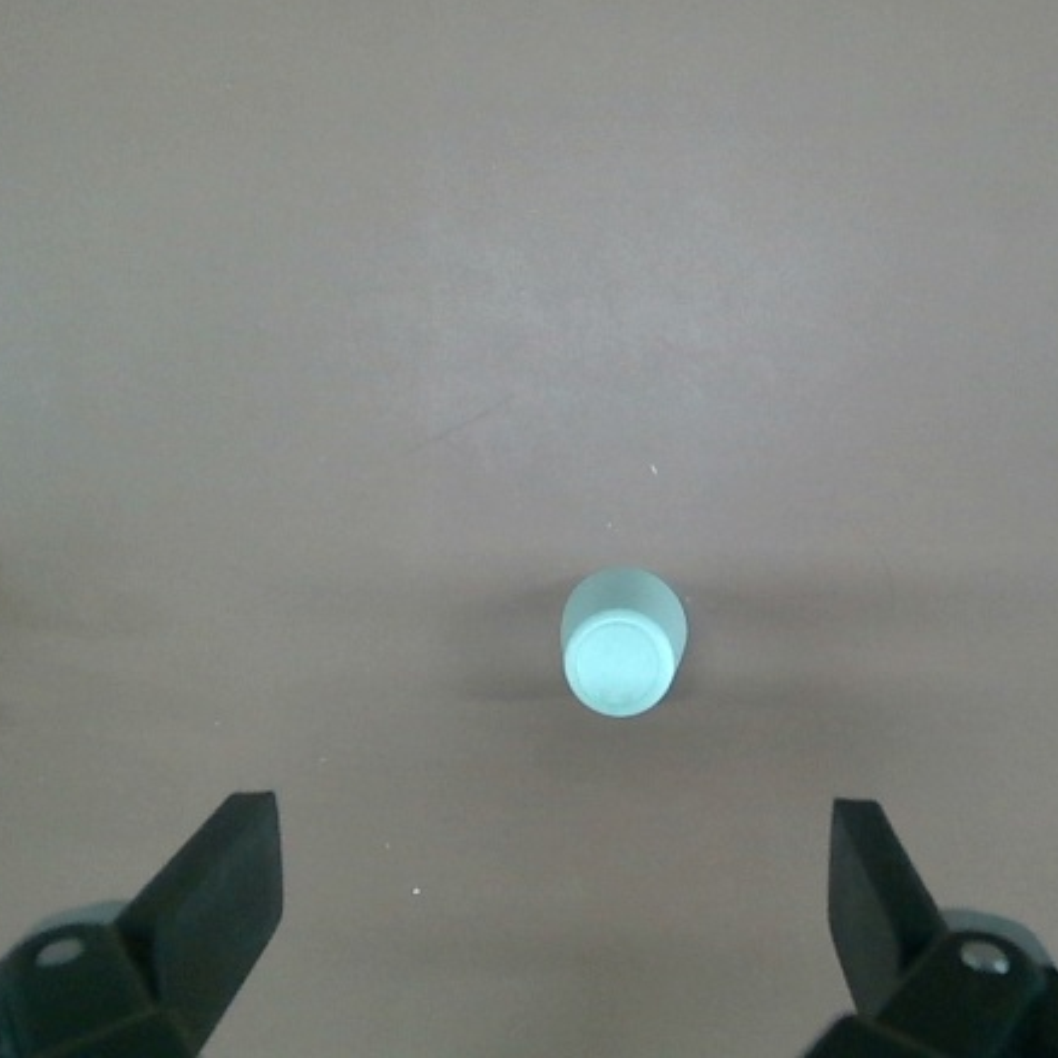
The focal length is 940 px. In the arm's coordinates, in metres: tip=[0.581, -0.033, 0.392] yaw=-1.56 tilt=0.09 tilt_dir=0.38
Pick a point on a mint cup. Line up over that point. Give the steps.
Mint cup: at (624, 617)
Going straight down, the gripper lands at: (625, 562)
Offset right in the picture ~ 0.002 m
Offset up in the picture ~ -0.017 m
Picture right, in the arm's axes = (cos(yaw), sin(yaw)) = (cos(-1.56), sin(-1.56)) = (0.011, -1.000)
Picture up, in the arm's axes = (-sin(yaw), cos(yaw)) = (1.000, 0.011)
Move = offset right * picture right + offset up * picture up = 0.002 * (0.011, -1.000) + (-0.017) * (1.000, 0.011) = (-0.017, -0.002) m
New position = tip + move = (0.581, -0.033) + (-0.017, -0.002) = (0.564, -0.035) m
Distance to move = sqrt((-0.017)**2 + (-0.002)**2) = 0.017 m
Lined up already (within 0.02 m)? 0.017 < 0.02, so yes
